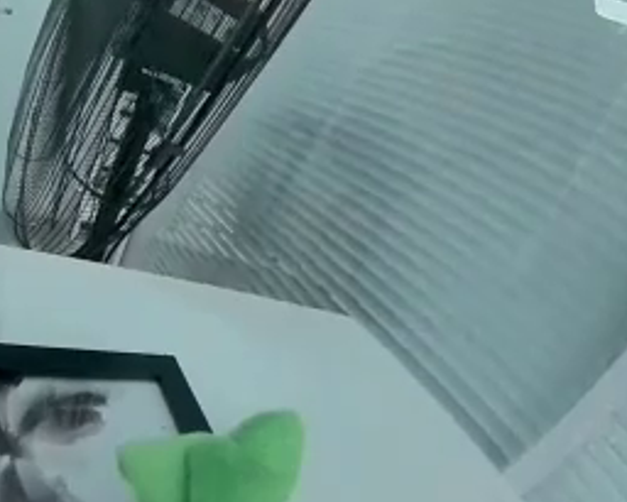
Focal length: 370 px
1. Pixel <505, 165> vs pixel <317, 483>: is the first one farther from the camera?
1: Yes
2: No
1
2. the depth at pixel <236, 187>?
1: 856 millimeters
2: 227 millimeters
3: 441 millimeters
1
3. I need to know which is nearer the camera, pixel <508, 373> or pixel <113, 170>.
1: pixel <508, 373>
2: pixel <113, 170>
1
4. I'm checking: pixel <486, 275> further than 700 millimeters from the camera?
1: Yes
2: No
2
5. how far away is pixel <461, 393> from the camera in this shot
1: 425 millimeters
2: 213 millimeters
1
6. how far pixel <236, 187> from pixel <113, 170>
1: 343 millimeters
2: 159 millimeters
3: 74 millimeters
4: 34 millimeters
1
